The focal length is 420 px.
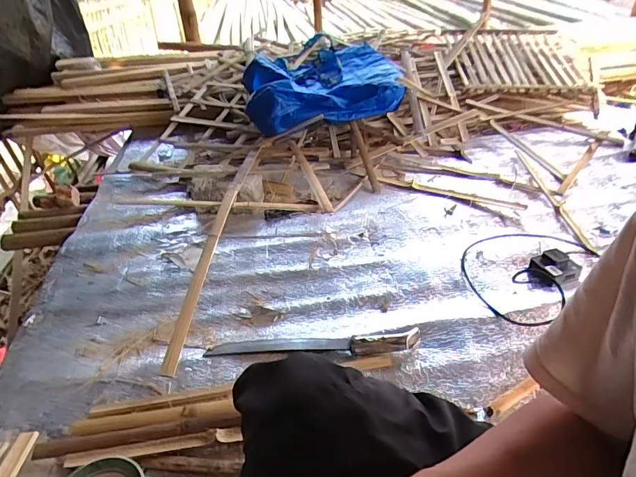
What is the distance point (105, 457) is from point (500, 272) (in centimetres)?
82.5

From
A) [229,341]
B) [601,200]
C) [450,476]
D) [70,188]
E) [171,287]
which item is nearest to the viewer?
[450,476]

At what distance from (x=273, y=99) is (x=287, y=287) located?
630mm

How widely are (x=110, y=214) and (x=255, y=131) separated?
532 millimetres

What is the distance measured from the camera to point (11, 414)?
0.710m

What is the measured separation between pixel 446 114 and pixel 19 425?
144.3 cm

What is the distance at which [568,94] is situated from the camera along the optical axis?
1.495 metres

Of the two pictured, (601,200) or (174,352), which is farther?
(601,200)

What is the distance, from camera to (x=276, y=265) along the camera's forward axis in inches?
38.85

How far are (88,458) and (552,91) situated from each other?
176.4 centimetres

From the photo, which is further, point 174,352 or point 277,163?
point 277,163

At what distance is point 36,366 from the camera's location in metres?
0.789

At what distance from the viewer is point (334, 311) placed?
0.877 meters

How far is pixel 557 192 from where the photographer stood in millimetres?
1147

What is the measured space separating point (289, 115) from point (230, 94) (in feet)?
1.365

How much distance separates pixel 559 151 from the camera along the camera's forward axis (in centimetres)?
134.7

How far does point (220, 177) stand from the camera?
3.802 ft

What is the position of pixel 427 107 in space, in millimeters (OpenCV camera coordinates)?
(406, -486, 1544)

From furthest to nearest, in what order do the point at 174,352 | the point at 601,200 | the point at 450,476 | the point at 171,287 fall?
the point at 601,200 → the point at 171,287 → the point at 174,352 → the point at 450,476

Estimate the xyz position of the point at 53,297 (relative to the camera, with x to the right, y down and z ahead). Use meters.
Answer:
(-0.587, 0.132, 0.928)

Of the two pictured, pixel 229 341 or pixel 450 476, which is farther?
pixel 229 341

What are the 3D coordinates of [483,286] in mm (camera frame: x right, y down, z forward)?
(358, 104, 900)

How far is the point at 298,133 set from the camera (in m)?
1.365
